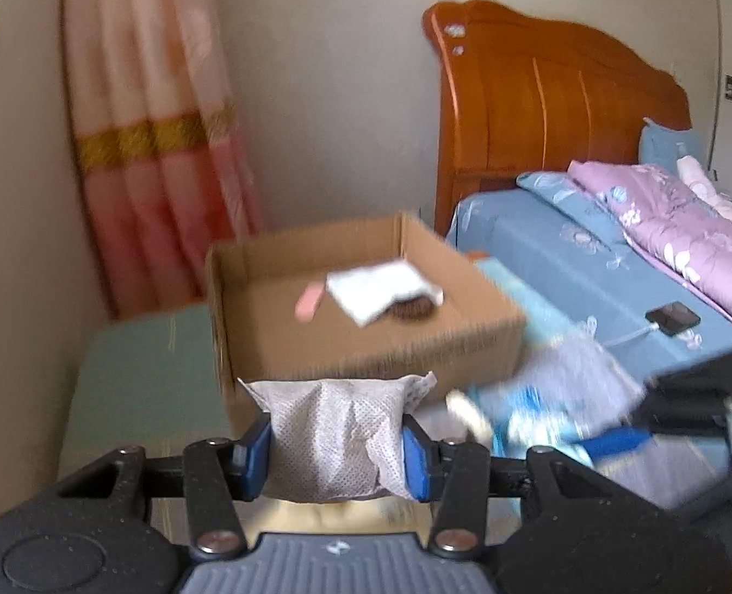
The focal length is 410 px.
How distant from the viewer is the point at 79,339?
1.441 ft

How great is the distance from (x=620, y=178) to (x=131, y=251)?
1.19m

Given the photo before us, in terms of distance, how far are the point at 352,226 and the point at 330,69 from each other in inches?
29.39

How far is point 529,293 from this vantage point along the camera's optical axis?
49.4 cm

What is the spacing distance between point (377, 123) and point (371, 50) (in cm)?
22.8

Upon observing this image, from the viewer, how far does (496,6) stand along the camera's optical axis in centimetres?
99.3

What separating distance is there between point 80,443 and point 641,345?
0.86 m

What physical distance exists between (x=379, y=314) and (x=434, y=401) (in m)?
0.12

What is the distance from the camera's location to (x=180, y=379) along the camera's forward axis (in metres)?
0.36

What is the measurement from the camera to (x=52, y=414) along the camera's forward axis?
301 millimetres

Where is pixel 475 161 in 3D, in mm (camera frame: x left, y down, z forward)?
(-320, -396, 1108)

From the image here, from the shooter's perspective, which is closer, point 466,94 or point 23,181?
point 23,181

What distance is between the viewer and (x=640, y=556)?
1.78 inches

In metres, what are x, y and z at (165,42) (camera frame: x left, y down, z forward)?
(0.317, -0.428, 0.509)

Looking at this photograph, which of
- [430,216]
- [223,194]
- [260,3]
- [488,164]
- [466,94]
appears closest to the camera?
[223,194]

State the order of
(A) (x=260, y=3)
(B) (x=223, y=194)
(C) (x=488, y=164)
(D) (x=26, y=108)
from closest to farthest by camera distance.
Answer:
(D) (x=26, y=108) < (B) (x=223, y=194) < (A) (x=260, y=3) < (C) (x=488, y=164)

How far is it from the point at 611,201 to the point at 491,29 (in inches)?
24.71

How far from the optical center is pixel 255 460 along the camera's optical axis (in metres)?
0.10

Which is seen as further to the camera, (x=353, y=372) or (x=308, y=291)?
(x=308, y=291)

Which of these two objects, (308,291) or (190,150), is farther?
(190,150)

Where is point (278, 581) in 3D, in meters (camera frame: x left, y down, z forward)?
(0.012, 0.041, 0.047)

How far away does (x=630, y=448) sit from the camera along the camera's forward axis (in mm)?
159

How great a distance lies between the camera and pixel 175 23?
0.51 m
